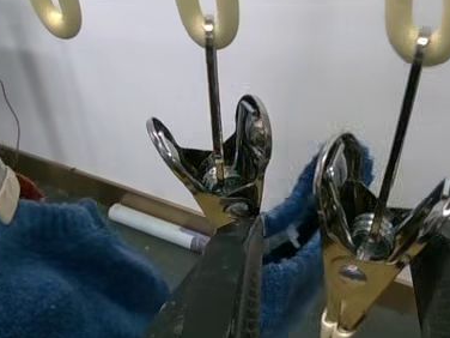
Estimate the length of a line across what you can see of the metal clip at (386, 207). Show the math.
Actual size ~ 2.9 cm
Edges: (321, 154), (428, 240)
Apparent size = sqrt((428 - 321)**2 + (240 - 154)**2) = 137 px
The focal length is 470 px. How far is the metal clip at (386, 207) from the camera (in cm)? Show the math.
Distance from the camera = focal length * actual size / apparent size = 470 * 2.9 / 137 = 9.9 cm
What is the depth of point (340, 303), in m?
0.12
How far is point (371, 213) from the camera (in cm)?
9.8
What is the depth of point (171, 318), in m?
0.07
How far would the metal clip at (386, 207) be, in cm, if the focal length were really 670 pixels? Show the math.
Distance from the camera = focal length * actual size / apparent size = 670 * 2.9 / 137 = 14.2 cm
